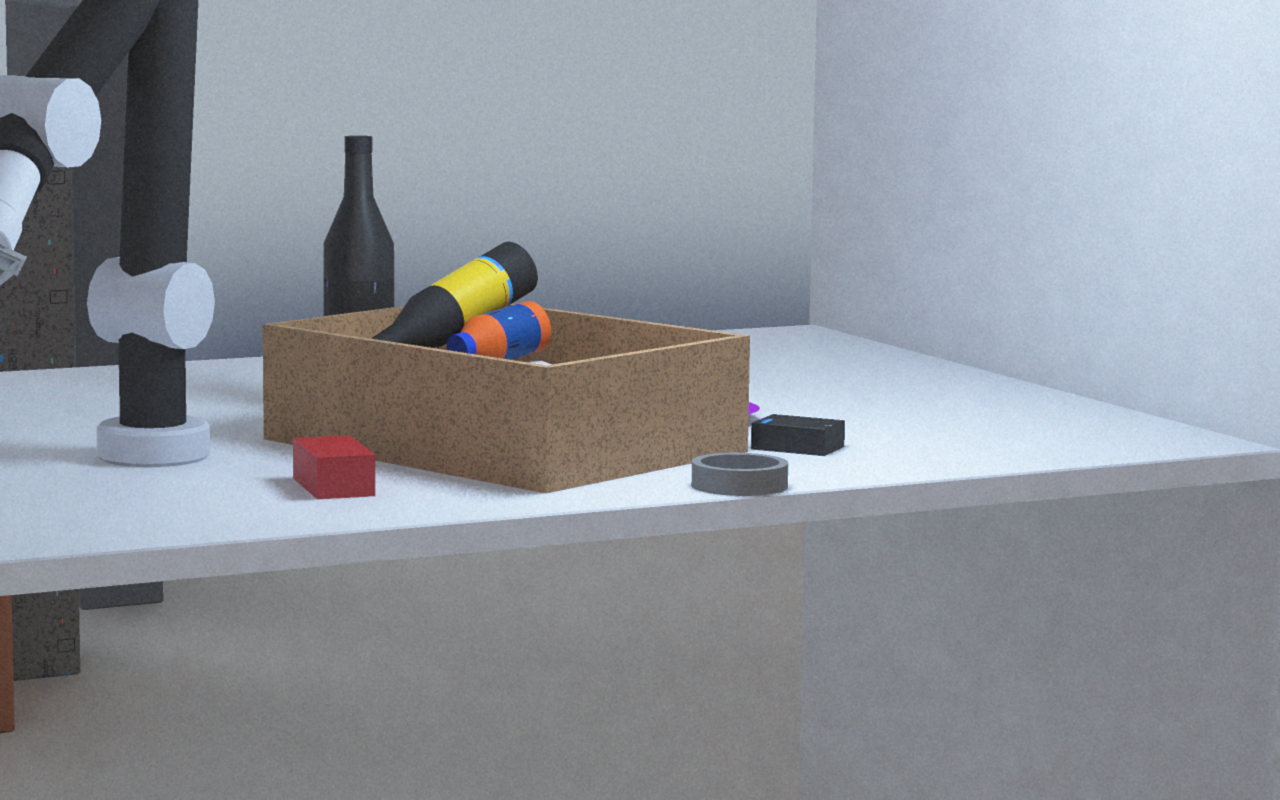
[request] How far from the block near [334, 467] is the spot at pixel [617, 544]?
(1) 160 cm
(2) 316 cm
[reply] 2
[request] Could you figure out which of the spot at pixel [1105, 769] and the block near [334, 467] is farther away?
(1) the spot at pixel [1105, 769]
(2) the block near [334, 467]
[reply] 1
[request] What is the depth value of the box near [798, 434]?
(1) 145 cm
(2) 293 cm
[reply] 2
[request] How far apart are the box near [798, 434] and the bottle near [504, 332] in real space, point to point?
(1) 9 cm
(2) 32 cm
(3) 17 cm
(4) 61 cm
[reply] 2
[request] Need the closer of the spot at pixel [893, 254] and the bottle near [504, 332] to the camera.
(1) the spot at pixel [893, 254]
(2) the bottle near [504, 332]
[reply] 2
